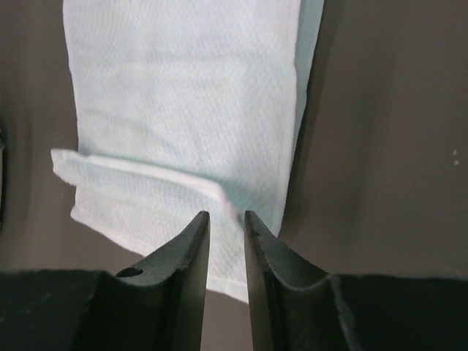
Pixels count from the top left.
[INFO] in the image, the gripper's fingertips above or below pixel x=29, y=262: above
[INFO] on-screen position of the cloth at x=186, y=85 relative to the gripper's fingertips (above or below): above
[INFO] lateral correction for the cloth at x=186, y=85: 3.4 centimetres to the left
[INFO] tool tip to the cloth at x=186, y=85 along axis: 12.2 centimetres
